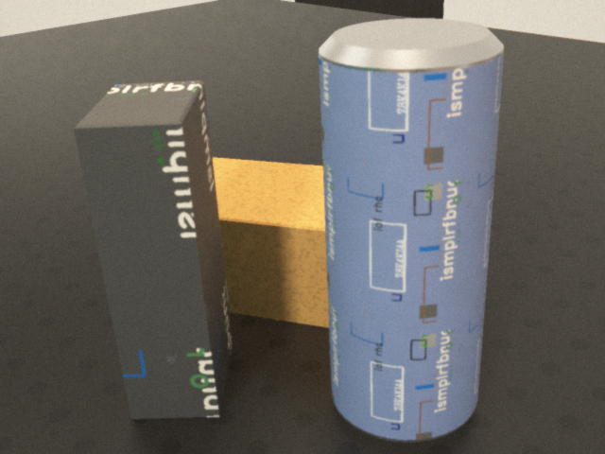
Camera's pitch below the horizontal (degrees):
26°
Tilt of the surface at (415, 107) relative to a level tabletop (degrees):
90°
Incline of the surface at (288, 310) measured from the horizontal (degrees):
90°
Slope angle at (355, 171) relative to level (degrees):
90°
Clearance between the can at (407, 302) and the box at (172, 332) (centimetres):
4.1 cm
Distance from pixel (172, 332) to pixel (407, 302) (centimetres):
8.3 cm
